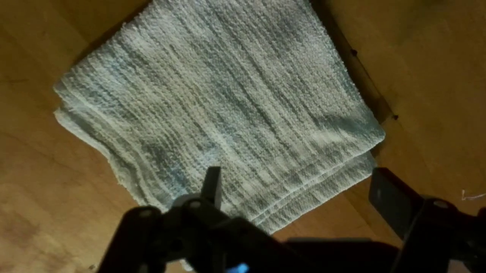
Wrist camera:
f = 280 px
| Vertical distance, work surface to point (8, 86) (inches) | 0 |
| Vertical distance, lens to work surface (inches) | 9 |
